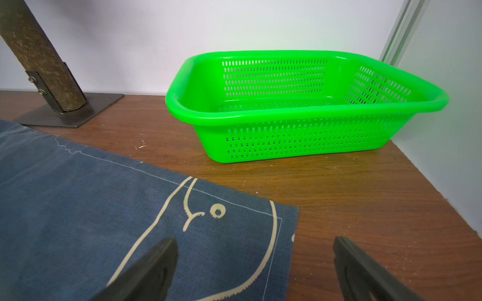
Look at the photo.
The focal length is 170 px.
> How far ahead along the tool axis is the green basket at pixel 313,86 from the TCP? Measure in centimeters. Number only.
37.5
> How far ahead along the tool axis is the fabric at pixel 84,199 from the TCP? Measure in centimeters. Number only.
10.3
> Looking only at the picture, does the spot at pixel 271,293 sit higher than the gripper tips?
no
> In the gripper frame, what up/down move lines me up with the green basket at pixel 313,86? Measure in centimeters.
3.4 up
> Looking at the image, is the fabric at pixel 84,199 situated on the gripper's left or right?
left
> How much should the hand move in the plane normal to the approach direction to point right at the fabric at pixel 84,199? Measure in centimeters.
20.5 left and 6.1 down
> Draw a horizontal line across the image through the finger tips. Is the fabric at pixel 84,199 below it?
no
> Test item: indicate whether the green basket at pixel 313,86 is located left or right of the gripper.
right
